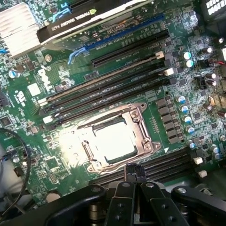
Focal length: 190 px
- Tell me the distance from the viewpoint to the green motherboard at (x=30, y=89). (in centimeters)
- 22.6 centimeters.
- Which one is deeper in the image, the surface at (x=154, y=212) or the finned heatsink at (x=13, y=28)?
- The finned heatsink at (x=13, y=28) lies farther out.
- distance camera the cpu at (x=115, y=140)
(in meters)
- Its depth is about 0.229 meters.
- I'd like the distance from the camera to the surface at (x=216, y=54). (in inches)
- Roughly 8.0 inches from the viewpoint.
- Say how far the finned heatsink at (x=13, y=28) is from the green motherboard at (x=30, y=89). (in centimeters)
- Close to 6.7 centimeters.
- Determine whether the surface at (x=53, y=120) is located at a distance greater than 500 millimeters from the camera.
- no
